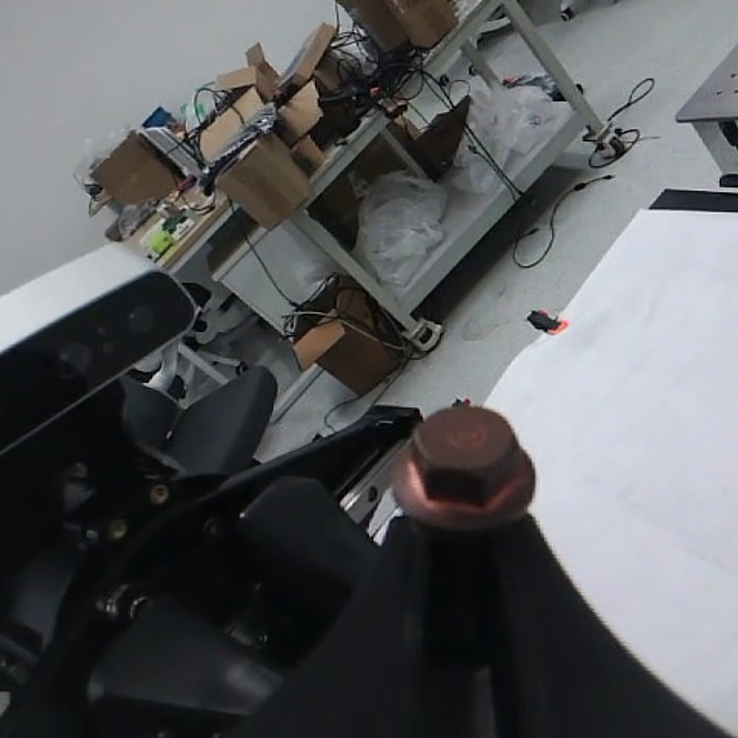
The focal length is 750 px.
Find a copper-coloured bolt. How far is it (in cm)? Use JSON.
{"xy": [465, 477], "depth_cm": 10.0}
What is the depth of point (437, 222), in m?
2.92
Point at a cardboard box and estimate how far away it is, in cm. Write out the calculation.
Location: (266, 183)
Opposite edges: (242, 207), (292, 157)
Span in the image = √((292 - 242)² + (207 - 157)²) = 71 px
Physical span ≈ 22.1 cm
Depth = focal length · physical span / span in the image = 750 · 22.1 / 71 = 233.5 cm
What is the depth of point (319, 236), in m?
2.62
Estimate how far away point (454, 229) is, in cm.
284.3
